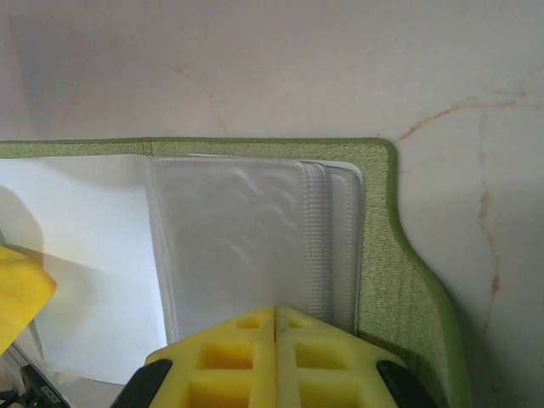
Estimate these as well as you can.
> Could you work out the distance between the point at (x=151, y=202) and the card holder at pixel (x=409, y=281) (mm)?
About 105mm
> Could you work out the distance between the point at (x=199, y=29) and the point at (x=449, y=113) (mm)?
About 76mm
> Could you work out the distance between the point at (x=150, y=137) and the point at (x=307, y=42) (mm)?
About 75mm
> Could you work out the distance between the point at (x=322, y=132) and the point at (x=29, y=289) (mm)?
About 113mm
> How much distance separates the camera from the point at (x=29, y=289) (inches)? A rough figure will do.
About 5in
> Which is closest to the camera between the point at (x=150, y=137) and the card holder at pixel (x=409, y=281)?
The card holder at pixel (x=409, y=281)
